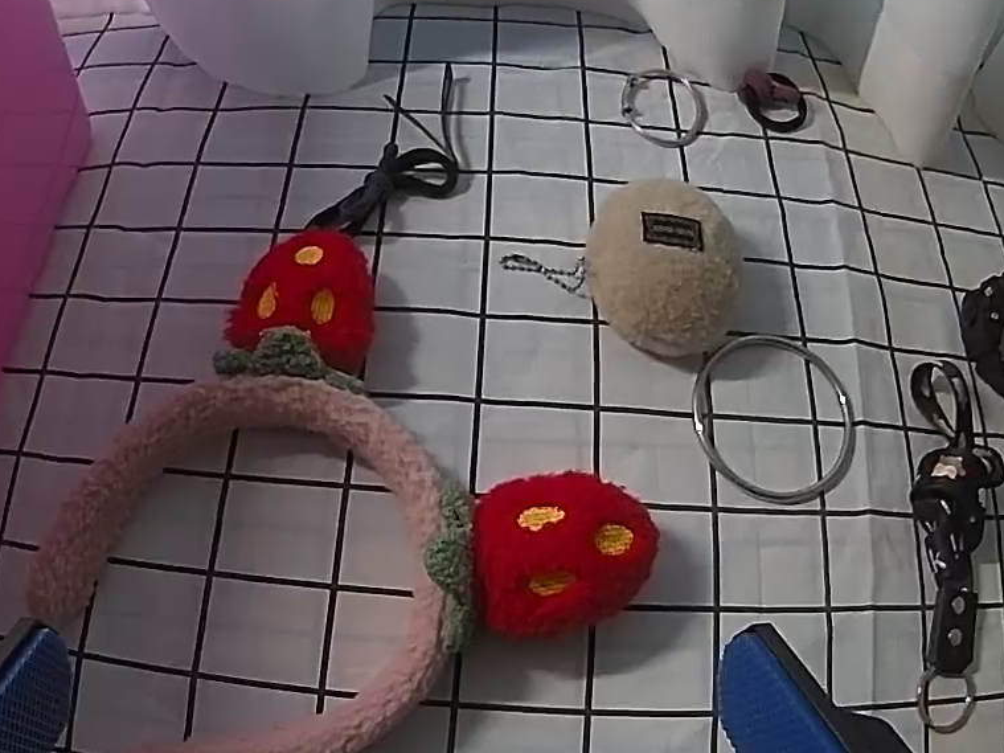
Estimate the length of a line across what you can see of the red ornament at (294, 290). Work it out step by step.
Physical size ≈ 5.0 cm
Edge pixels: (247, 280), (373, 308)
Size in the image = √((373 − 247)² + (308 − 280)²) = 129 px
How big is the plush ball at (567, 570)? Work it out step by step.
Physical size ≈ 5.2 cm
Edge pixels: (558, 472), (573, 627)
Size in the image = √((573 − 558)² + (627 − 472)²) = 156 px
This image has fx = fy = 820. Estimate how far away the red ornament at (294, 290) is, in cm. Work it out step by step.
Depth = focal length × physical size / size in the image = 820 × 5.0 / 129 = 31.8 cm
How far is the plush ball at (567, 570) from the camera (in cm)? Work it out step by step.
Depth = focal length × physical size / size in the image = 820 × 5.2 / 156 = 27.3 cm
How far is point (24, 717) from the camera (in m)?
0.09
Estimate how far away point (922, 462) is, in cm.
28.2
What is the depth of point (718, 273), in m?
0.29
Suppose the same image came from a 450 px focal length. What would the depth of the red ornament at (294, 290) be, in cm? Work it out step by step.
Depth = focal length × physical size / size in the image = 450 × 5.0 / 129 = 17.4 cm
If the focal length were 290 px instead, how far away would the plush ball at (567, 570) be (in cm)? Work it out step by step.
Depth = focal length × physical size / size in the image = 290 × 5.2 / 156 = 9.7 cm
